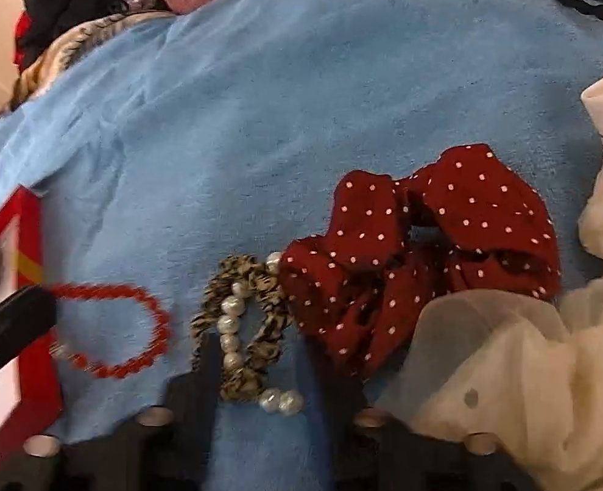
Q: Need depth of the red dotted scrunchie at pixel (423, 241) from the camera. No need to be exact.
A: 107 mm
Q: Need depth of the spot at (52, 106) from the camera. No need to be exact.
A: 408 mm
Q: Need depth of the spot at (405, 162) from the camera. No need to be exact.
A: 156 mm
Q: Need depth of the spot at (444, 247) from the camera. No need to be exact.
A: 104 mm
